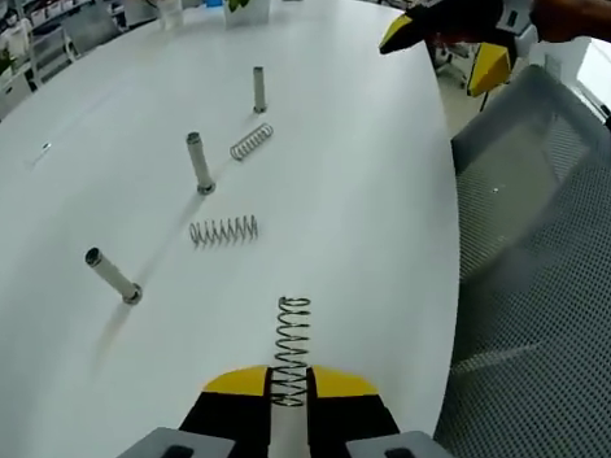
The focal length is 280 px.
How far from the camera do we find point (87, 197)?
0.22 m

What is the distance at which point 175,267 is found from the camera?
0.19 meters

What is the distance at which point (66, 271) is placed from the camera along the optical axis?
174 millimetres

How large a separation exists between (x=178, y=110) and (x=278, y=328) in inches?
12.14

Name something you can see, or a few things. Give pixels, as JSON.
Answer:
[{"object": "mesh chair", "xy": [533, 243]}]

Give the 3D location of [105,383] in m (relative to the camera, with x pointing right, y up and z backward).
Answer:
(-0.138, -0.106, -0.130)

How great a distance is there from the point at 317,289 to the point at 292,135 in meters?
0.18

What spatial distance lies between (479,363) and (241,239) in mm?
214

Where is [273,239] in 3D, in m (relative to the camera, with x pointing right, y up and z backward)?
(-0.025, -0.008, -0.209)

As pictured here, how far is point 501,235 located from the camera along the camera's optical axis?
239mm

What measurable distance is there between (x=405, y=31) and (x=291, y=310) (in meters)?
0.26

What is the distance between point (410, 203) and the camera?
241 millimetres

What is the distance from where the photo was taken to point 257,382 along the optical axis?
0.09 meters

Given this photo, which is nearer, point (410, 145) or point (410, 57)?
point (410, 145)

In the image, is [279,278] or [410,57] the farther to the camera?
[410,57]

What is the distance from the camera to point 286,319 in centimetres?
17.3

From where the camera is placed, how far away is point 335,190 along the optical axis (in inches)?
9.57

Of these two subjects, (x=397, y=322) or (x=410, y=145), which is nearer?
(x=397, y=322)
